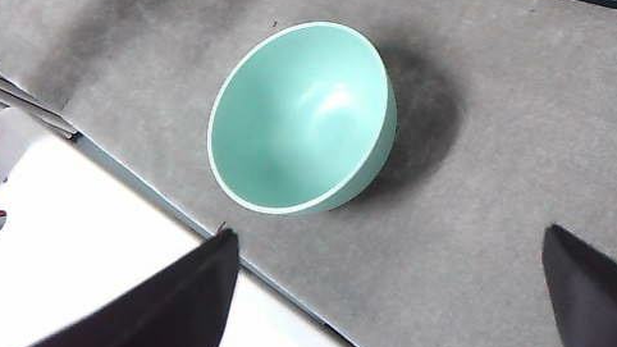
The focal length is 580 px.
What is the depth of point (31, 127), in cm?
50.7
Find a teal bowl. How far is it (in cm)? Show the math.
Location: (305, 114)
Edges: (210, 117), (396, 117)
Size in the image = 396 - 210 = 186 px
Actual size ~ 11.6 cm
Depth = focal length * actual size / size in the image = 580 * 11.6 / 186 = 36.2 cm
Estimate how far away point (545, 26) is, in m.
0.35
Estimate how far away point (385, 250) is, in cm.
33.8
